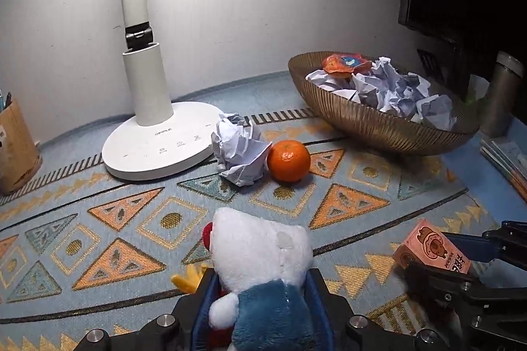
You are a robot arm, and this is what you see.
Suppose the picture is shown in a mirror. Does the basket seen at (381, 130) then appear on the right?

no

A crop window starts centred on the image; to move it farther from the white desk lamp, should it slide right or left?

right

Treated as a south-up map, would the white desk lamp lie to the south of the plush toy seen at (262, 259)?

yes

Sweeping your eyes across the image from left to right, which do you reach first, the orange seen at (288, 157) or the white desk lamp?

the white desk lamp

If paint floods the photo upward from the bottom, does the white desk lamp stay clear of it longer than the plush toy?

yes

If they were exactly equal in size, which would fill more of the frame: the plush toy or the white desk lamp?

the plush toy

